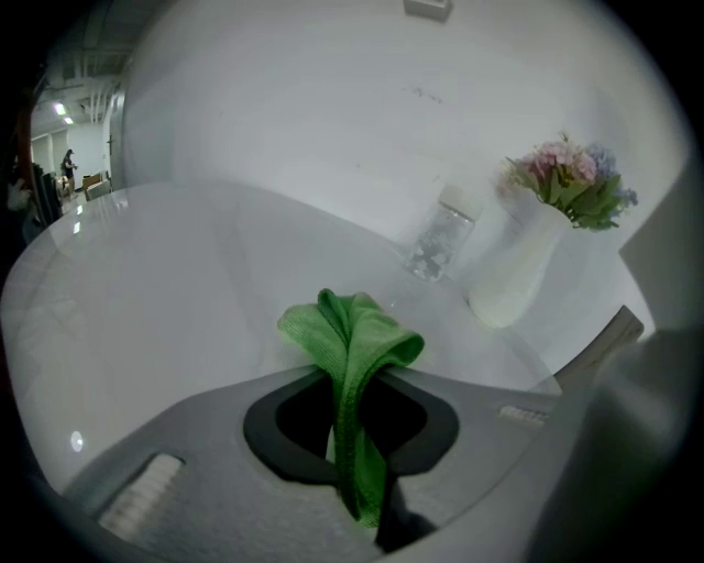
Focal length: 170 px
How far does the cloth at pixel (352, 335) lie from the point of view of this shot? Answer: Approx. 4.1 in.
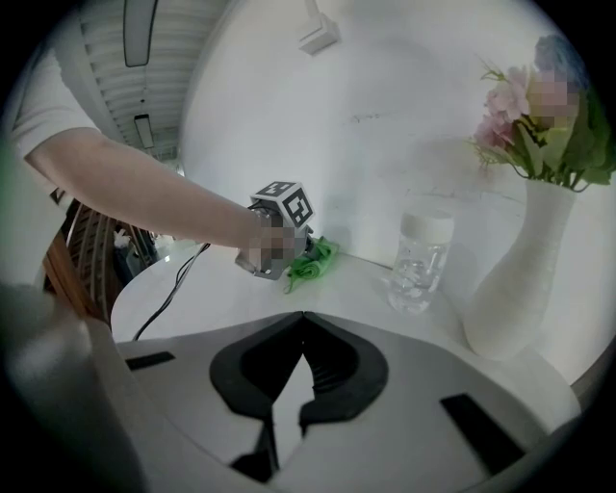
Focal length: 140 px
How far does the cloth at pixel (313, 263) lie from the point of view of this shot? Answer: Approx. 12.2 in.
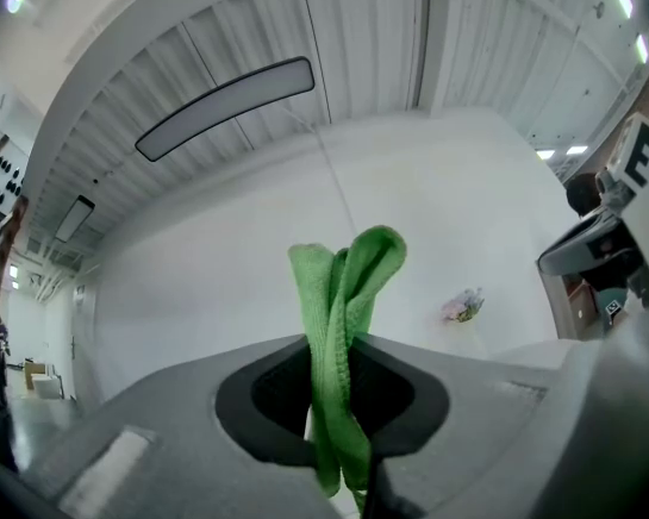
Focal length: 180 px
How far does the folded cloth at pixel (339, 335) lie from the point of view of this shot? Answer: Approx. 3.4 in.
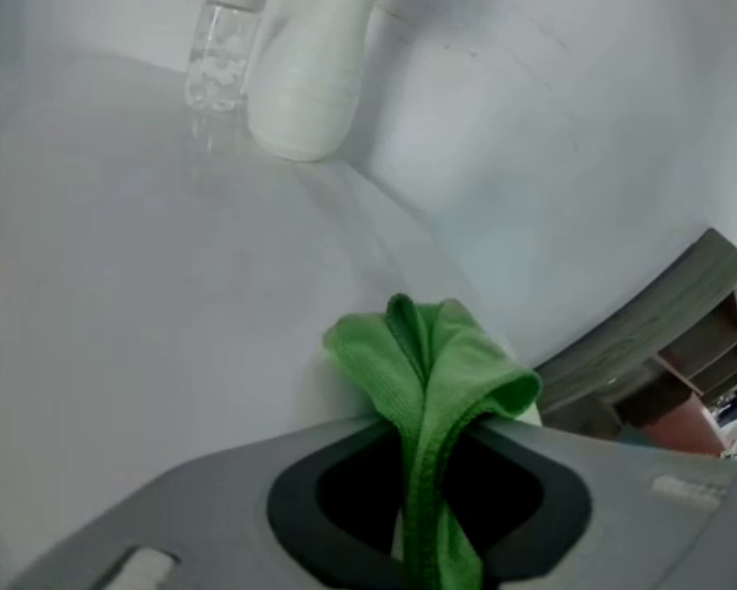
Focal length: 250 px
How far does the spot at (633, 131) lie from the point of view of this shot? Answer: Approx. 7.7 in.
